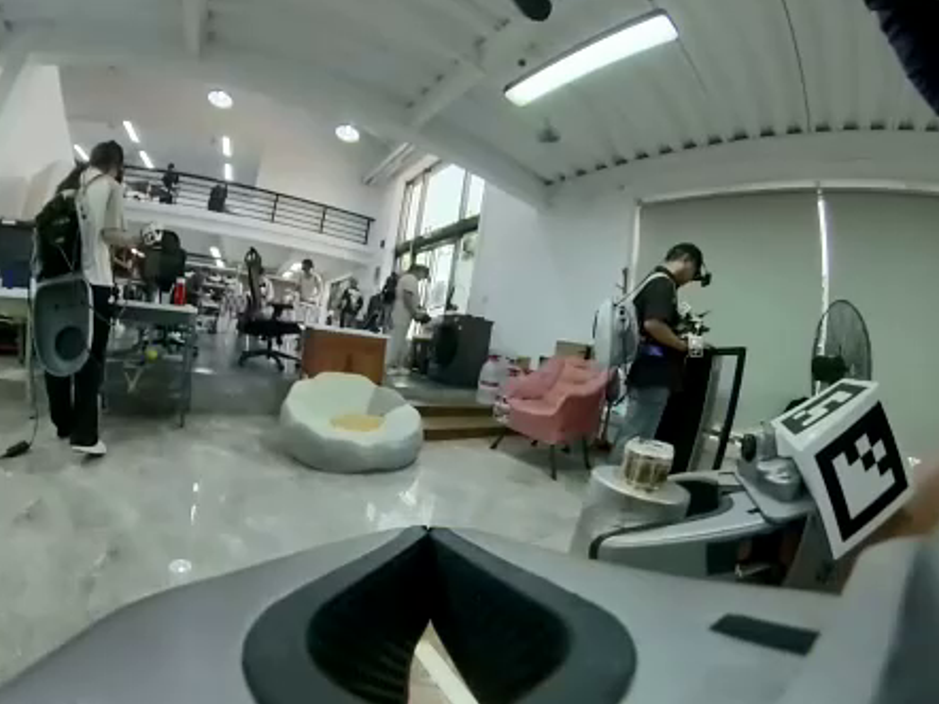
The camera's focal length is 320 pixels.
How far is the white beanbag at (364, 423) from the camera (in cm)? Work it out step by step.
Actual size ≈ 86.7 cm
Edge pixels: (281, 423), (419, 423)
Size in the image = 419 - 281 = 138 px
Distance from the camera = focal length × actual size / size in the image = 320 × 86.7 / 138 = 201.0 cm
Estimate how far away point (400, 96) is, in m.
2.36
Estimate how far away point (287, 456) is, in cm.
178.8
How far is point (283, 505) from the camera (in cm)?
129.6
